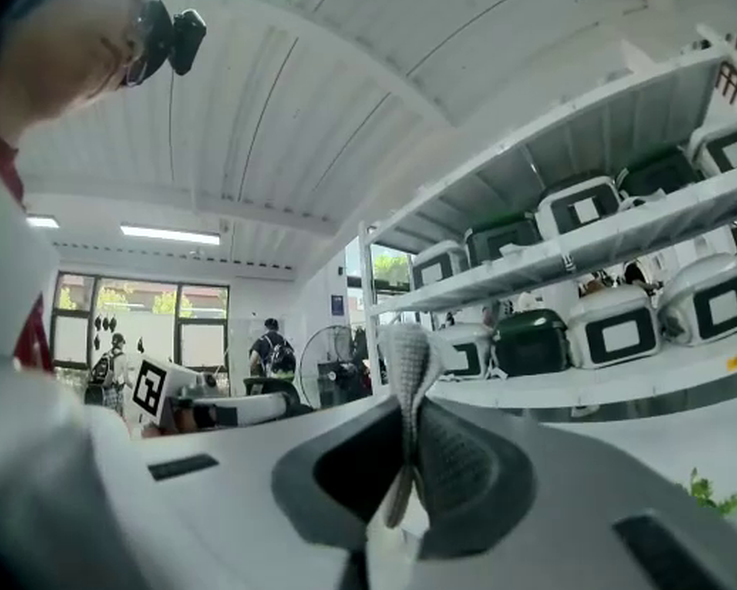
Q: Looking at this photo, would you say the point at [401, 371] is nearer to the camera than the point at [337, 346]? (yes/no)
A: Yes.
Q: From the camera, how far is the cloth at [407, 354]?
A: Around 0.101 m.
Q: Quick one: depth of the point at [332, 225]?
A: 2.939 m from the camera.
Q: Give me the depth of the point at [504, 360].
A: The depth is 0.731 m.
Q: Does the gap between the lens and the point at [501, 192] exceed 2 m? (yes/no)
A: No.
Q: Find the depth of the point at [280, 248].
A: Looks like 3.531 m.
Q: In this image, is the point at [443, 185] over 2 m away from the camera? (yes/no)
A: No.
Q: Distance, the cloth at [407, 354] to the point at [501, 192]?
A: Close to 1.108 m.
